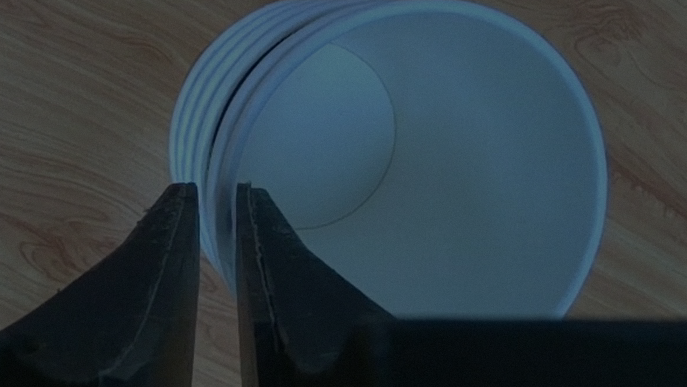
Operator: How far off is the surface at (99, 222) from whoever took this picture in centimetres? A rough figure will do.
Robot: Roughly 30 cm.
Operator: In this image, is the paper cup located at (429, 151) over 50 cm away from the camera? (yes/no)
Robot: No.
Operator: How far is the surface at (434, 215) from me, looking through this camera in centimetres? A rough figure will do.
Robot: Roughly 22 cm.
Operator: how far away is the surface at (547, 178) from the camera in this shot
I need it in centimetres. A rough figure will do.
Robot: Roughly 18 cm.
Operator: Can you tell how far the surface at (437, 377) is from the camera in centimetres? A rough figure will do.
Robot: Roughly 4 cm.
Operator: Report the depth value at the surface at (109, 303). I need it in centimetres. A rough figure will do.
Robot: Roughly 9 cm.
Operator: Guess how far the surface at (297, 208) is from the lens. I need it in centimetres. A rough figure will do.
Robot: Roughly 24 cm.
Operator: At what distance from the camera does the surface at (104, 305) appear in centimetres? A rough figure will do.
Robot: Roughly 8 cm.
